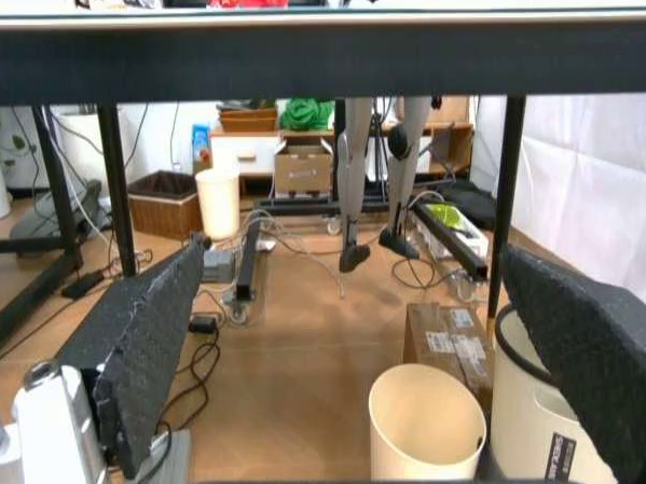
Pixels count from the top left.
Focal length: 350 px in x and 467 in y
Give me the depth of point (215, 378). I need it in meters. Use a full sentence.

Along the camera's viewing axis, point (215, 378) is 1.142 m out.

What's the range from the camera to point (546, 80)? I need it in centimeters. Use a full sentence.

In this image, the depth of point (546, 80) is roughly 27.6 cm.

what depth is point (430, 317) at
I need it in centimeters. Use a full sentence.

Point (430, 317) sits 103.2 cm from the camera.

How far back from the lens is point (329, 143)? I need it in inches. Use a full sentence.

From the lens, point (329, 143) is about 91.8 in away.

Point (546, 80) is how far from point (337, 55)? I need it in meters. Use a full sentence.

The segment joining point (337, 55) and point (546, 80) has a length of 0.165 m.

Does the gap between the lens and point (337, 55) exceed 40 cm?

no

